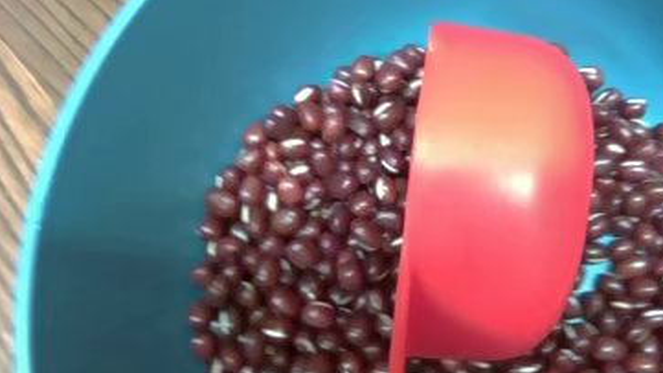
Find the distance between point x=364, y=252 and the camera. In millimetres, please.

From the viewpoint of this photo, point x=364, y=252 is 136 millimetres away.

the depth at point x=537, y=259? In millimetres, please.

The depth of point x=537, y=259 is 94 millimetres.

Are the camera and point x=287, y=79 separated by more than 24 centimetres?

No

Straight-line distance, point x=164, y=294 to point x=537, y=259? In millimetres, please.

A string stretched from point x=164, y=294 to point x=537, y=259 would measure 75 millimetres.

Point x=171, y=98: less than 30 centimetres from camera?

Yes

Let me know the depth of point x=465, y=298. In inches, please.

Point x=465, y=298 sits 3.8 inches from the camera.

